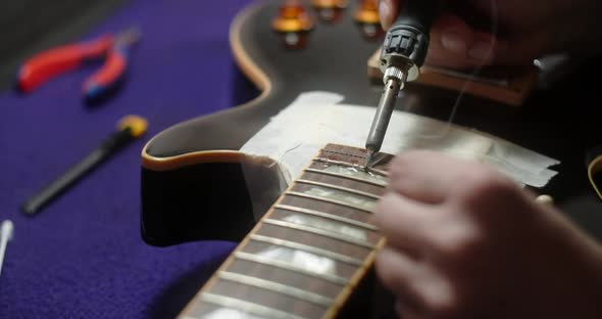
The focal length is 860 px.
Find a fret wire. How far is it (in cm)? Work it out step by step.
Position in the image: (277, 288)
Opposite edges: (219, 273), (332, 303)
Apparent size = sqrt((332 - 219)**2 + (303 - 273)**2) = 117 px
Physical size ~ 5.4 cm
Distance = focal length * physical size / apparent size = 860 * 5.4 / 117 = 39.7 cm
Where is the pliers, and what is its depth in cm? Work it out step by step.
Position in the image: (79, 58)
Opposite edges: (16, 78), (139, 38)
Apparent size = sqrt((139 - 16)**2 + (78 - 38)**2) = 129 px
Physical size ~ 11.9 cm
Distance = focal length * physical size / apparent size = 860 * 11.9 / 129 = 79.3 cm
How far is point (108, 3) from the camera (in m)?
0.950
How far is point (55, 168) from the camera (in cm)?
67.0
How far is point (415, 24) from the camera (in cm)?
49.6
